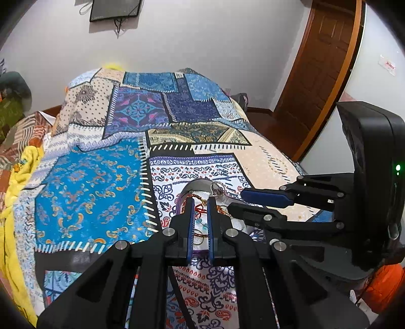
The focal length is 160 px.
farther from lens, the point at (x=290, y=92) or the tray at (x=197, y=185) = point at (x=290, y=92)
distance from camera to the patchwork bedspread at (x=101, y=182) (centimeters) = 20.4
additional distance the wooden door at (x=321, y=76) beyond the point at (x=268, y=192) (centimeters) = 101.5
the point at (x=153, y=66) distance from viewpoint (centimeters) = 112.1
